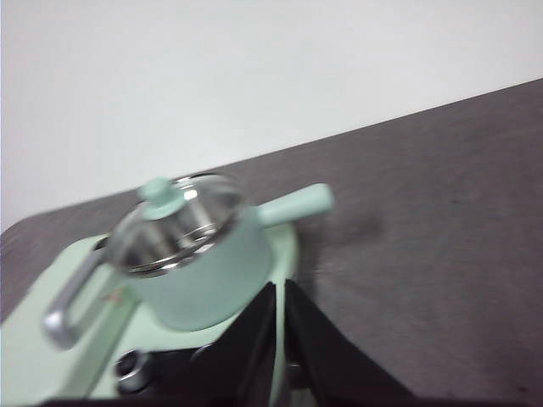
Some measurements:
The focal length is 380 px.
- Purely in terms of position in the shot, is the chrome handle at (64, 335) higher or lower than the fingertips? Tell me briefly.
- The chrome handle at (64, 335) is lower in the shot.
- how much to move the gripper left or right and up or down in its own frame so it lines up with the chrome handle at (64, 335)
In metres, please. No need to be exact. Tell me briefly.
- The gripper should go 0.21 metres left and 0.18 metres down.
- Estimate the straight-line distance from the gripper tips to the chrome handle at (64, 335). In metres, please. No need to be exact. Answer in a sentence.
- The distance from the fingertips to the chrome handle at (64, 335) is 0.34 metres.
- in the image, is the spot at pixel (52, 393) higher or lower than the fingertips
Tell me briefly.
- The spot at pixel (52, 393) is lower in the image.
